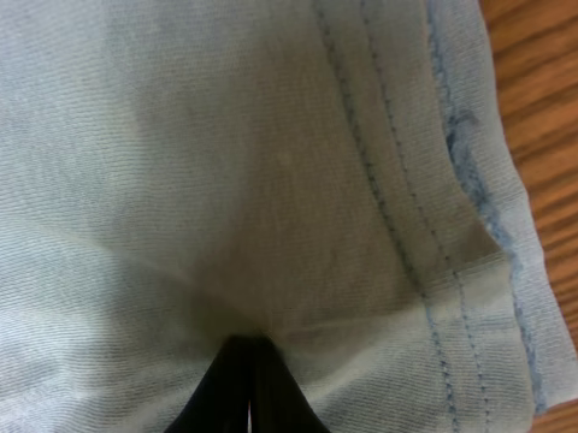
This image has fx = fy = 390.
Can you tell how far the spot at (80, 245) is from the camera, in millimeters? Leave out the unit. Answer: 79
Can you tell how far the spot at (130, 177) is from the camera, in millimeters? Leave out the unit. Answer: 76
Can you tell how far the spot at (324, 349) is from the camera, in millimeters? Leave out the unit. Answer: 92
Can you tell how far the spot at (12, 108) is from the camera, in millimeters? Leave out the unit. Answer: 70
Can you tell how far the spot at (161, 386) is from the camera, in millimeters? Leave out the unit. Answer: 92
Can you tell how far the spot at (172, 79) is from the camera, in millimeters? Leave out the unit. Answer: 71
